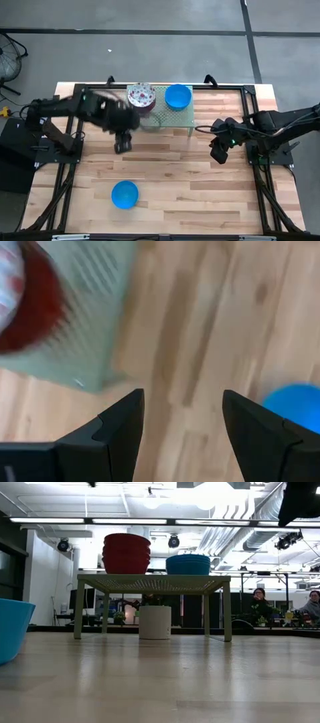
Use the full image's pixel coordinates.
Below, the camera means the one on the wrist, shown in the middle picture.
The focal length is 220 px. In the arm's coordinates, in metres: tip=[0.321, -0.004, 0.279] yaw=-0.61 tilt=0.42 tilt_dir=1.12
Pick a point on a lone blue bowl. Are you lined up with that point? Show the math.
Lone blue bowl: at (303, 410)
Where the gripper would land: (184, 384)
Gap right in the picture ≈ 0.196 m
Gap up in the picture ≈ -0.045 m
Picture right, in the arm's axes = (cos(yaw), sin(yaw)) = (cos(-0.61), sin(-0.61)) = (0.820, -0.573)
Picture up, in the arm's axes = (-sin(yaw), cos(yaw)) = (0.573, 0.820)
Move = gap right * picture right + gap up * picture up = 0.196 * (0.820, -0.573) + (-0.045) * (0.573, 0.820) = (0.135, -0.149) m
Target = tip + move = (0.321, -0.004) + (0.135, -0.149) = (0.456, -0.153) m
Length of the move = sqrt(0.135^2 + (-0.149)^2) = 0.201 m
Lined up (within 0.02 m)? 0.201 >= 0.02, so no
